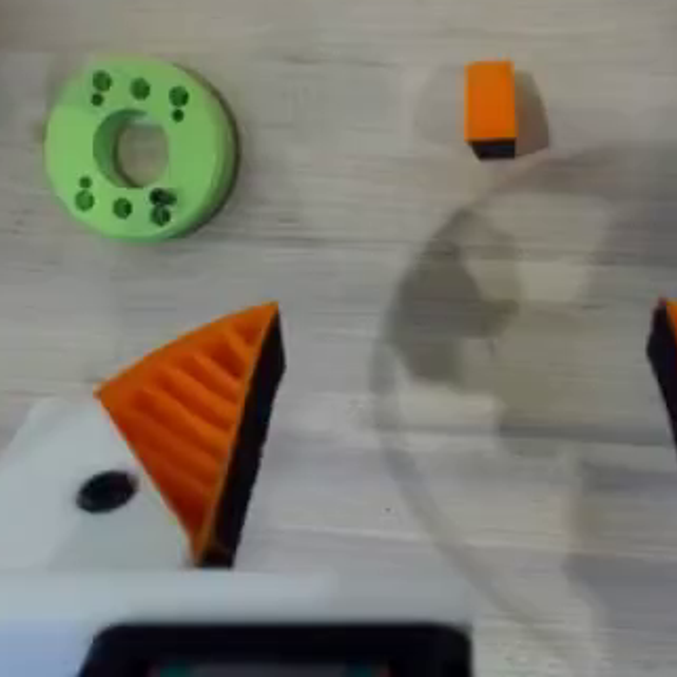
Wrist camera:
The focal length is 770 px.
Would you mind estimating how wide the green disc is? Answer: Just about 9.2 cm.
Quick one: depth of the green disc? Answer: 36.6 cm, roughly.
